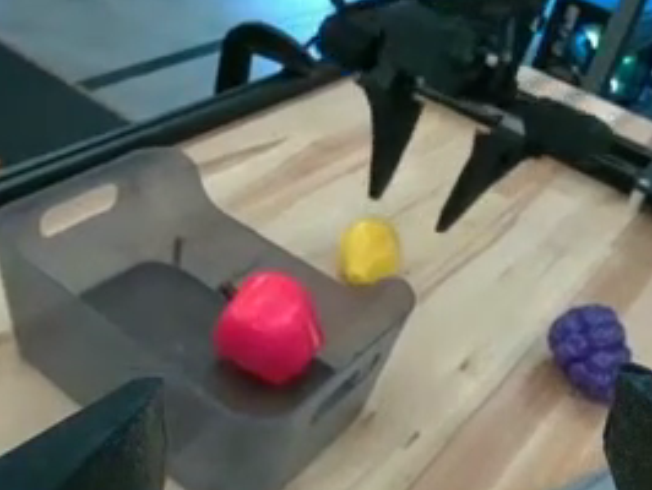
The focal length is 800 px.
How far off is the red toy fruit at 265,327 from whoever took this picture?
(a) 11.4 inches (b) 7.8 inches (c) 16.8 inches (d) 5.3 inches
c

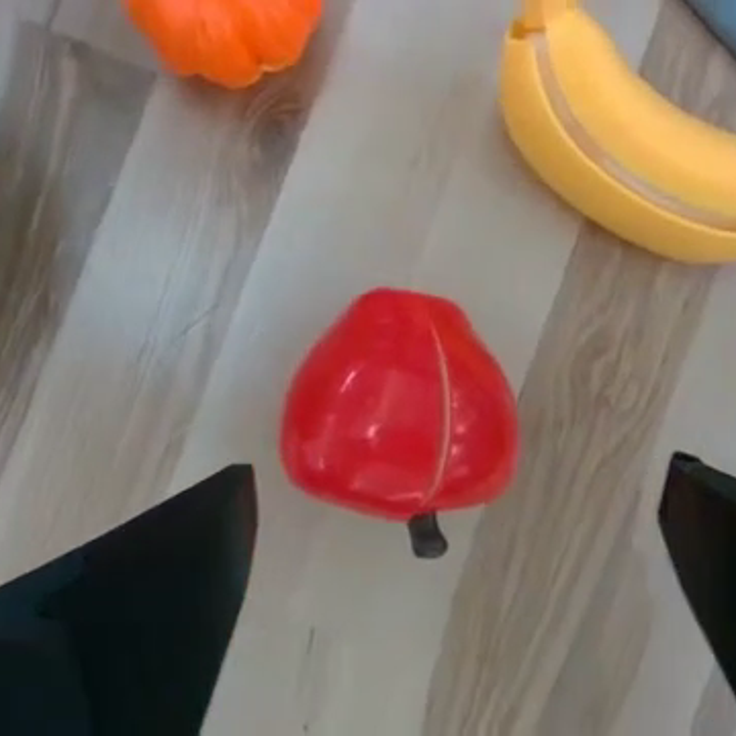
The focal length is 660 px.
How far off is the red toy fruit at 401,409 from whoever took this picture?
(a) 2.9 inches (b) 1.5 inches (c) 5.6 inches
c

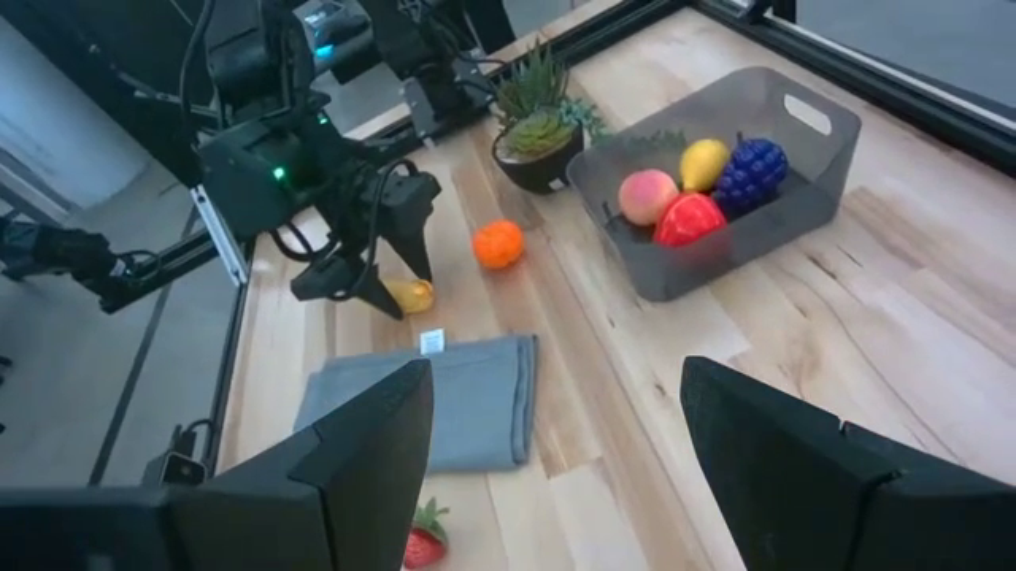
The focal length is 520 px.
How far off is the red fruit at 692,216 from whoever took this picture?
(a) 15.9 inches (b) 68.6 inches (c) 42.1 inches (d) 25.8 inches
a

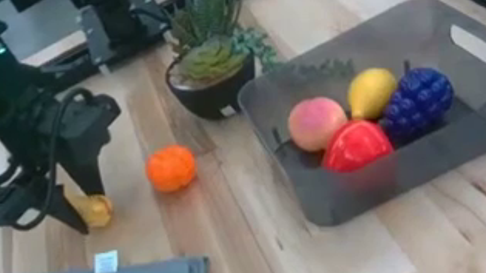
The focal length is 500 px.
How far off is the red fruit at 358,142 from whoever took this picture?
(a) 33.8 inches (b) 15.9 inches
b

